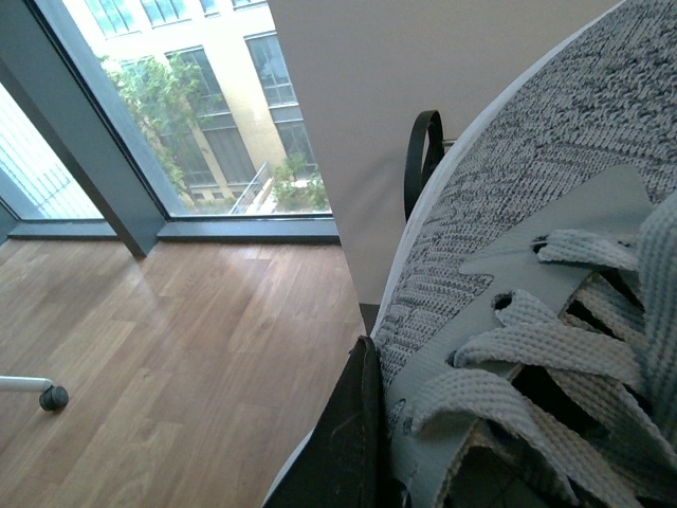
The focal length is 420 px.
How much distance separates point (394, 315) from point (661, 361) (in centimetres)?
4.8

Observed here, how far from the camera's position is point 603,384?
0.066m

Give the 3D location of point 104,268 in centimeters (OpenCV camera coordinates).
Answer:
(-83.5, 2.8, 150.0)

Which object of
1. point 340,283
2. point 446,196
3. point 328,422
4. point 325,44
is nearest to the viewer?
point 328,422

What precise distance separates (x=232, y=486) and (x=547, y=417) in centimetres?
84.8

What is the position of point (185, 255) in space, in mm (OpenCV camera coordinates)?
(-513, -16, 1421)

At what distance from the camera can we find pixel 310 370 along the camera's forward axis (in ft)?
3.044

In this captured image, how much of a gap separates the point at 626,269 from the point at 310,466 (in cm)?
5.9

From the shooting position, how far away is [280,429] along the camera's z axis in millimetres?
840

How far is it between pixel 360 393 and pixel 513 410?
0.99 inches

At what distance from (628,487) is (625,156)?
6.2 cm

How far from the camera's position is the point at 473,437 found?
6.2 cm

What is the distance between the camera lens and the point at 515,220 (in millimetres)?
90

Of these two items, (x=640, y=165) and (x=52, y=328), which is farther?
(x=52, y=328)

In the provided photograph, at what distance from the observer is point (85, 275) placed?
1.495 m

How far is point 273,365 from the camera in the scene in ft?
3.161

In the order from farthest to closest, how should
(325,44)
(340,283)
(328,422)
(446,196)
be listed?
(340,283) > (325,44) > (446,196) > (328,422)

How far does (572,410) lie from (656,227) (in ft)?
0.103

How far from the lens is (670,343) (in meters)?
0.063

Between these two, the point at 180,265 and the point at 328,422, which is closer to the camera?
the point at 328,422

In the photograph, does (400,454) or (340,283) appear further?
(340,283)

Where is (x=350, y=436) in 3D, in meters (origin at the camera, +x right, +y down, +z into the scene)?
(0.002, 0.028, 0.066)

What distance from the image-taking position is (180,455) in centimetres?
85.2
